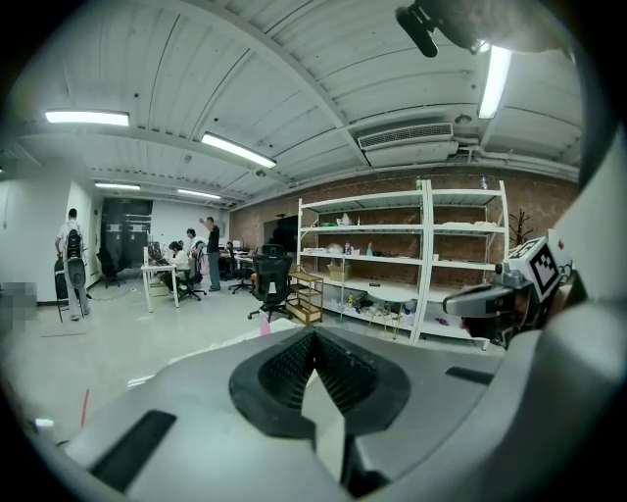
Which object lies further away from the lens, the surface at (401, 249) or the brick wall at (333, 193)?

The brick wall at (333, 193).

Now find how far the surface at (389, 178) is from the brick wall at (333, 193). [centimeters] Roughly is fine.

111 cm.

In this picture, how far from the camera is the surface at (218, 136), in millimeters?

1413 mm.

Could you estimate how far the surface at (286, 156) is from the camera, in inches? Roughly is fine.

101 in.

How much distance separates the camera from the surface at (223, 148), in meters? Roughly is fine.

1.62 m.

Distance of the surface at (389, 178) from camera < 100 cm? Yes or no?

No.

